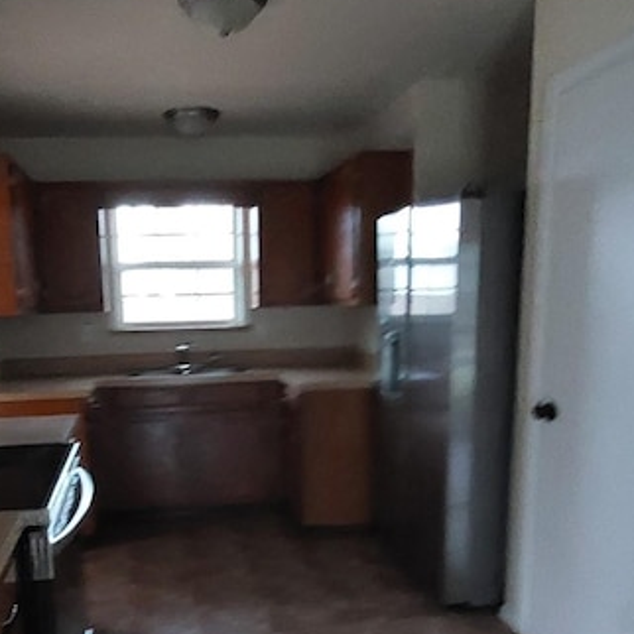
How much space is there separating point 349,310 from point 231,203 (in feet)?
3.55

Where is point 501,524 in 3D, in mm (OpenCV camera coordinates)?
(762, 891, 2915)

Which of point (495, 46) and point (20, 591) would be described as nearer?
point (20, 591)

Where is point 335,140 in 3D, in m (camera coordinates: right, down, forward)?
(0.09, -1.14, 4.77)

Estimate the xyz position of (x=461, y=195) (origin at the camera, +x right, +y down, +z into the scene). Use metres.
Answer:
(0.54, -0.45, 2.84)

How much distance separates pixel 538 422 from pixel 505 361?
31 cm

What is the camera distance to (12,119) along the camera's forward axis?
3.79 m

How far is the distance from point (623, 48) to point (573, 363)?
3.17 feet

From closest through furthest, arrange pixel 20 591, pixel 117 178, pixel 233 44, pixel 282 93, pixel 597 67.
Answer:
pixel 20 591, pixel 597 67, pixel 233 44, pixel 282 93, pixel 117 178

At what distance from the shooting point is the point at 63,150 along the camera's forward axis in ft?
14.2

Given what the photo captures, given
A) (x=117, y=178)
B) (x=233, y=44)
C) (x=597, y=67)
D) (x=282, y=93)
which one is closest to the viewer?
(x=597, y=67)

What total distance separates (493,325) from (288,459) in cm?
172

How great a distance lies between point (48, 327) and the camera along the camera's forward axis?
4.27m

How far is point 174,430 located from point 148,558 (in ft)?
2.68

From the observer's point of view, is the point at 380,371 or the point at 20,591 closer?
the point at 20,591

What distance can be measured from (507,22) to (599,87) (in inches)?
30.1

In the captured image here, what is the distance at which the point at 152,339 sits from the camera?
4.44 m

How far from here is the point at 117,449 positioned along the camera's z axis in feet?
12.7

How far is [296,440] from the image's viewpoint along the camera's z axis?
3.90 meters

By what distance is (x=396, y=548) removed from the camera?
134 inches

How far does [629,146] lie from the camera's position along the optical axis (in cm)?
229

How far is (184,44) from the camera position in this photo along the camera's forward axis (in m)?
2.87
